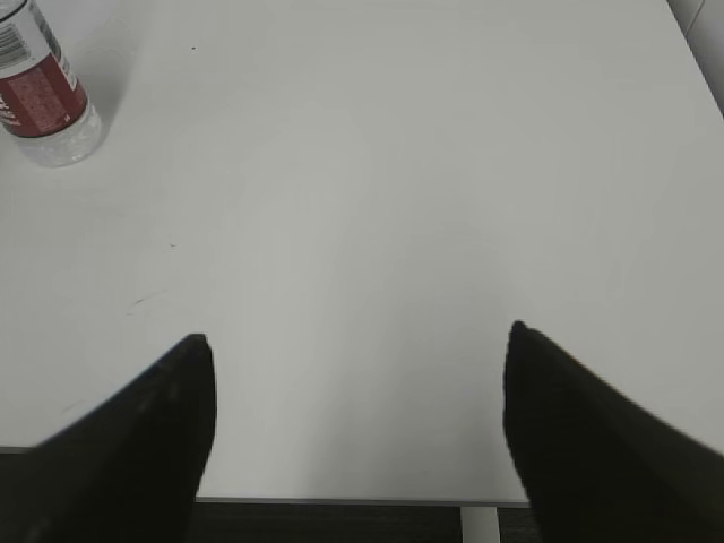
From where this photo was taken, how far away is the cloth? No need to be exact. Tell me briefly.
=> I don't see the cloth anywhere in the frame.
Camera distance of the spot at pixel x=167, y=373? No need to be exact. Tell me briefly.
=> Somewhere near 4 inches.
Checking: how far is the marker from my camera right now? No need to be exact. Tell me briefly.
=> I don't see any marker in this image.
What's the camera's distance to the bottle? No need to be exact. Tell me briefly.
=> Around 15 inches.
